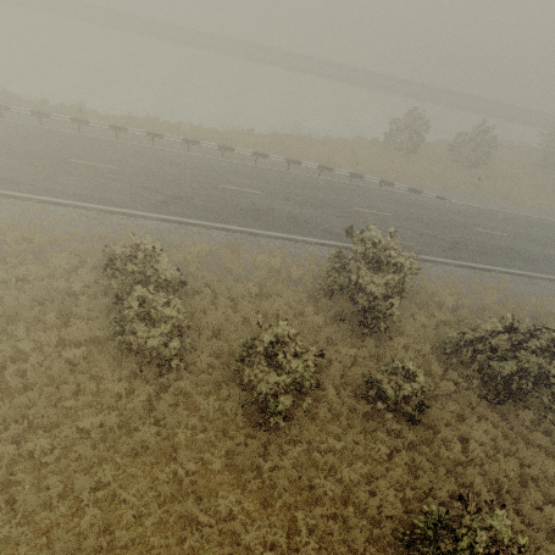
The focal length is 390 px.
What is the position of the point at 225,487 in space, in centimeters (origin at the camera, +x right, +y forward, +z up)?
(-133, 947, -535)

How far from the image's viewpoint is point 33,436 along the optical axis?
31.0 ft

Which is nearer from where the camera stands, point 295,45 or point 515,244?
point 515,244

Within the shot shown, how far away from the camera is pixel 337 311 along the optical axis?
51.1 ft

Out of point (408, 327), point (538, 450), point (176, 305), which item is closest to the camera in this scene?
point (176, 305)

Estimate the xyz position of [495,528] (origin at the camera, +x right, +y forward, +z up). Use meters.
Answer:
(4.38, 7.31, -5.04)

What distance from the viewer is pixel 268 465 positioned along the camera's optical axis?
1008 cm

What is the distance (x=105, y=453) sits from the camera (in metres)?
9.54

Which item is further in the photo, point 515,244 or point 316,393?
point 515,244

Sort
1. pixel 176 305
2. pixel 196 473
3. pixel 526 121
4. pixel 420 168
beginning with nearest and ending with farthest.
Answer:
pixel 196 473, pixel 176 305, pixel 420 168, pixel 526 121

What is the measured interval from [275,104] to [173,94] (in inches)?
350

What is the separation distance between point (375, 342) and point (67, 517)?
10.8 metres

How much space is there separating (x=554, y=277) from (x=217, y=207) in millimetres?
18064

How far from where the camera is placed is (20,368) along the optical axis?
1098 centimetres

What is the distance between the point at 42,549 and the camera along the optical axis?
7815 millimetres

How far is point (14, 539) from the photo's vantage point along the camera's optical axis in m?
7.97

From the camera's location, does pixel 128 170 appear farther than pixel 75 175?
Yes

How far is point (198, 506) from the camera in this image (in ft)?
29.9

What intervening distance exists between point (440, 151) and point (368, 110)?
11.1m

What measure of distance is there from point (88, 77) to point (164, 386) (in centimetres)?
3081
